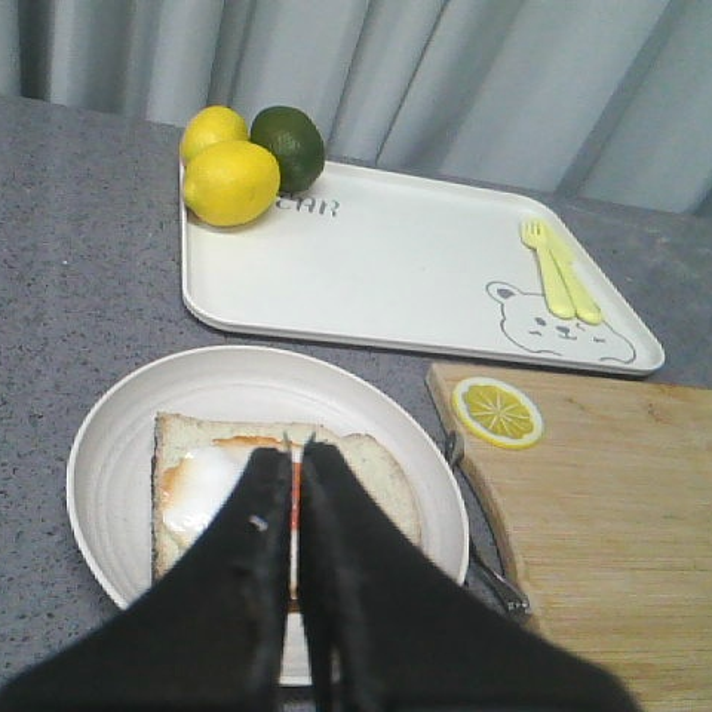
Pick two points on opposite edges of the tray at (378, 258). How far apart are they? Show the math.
Physical size ≈ 37.5 cm
Edges: (182, 236), (610, 282)
Apparent size = √((610 − 182)² + (282 − 236)²) = 430 px
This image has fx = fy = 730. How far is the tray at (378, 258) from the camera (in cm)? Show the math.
Depth = focal length × physical size / apparent size = 730 × 37.5 / 430 = 63.7 cm
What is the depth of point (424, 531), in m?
0.374
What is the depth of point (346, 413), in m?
0.429
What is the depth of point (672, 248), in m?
0.767
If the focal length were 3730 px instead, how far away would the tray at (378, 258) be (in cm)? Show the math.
Depth = focal length × physical size / apparent size = 3730 × 37.5 / 430 = 325.3 cm
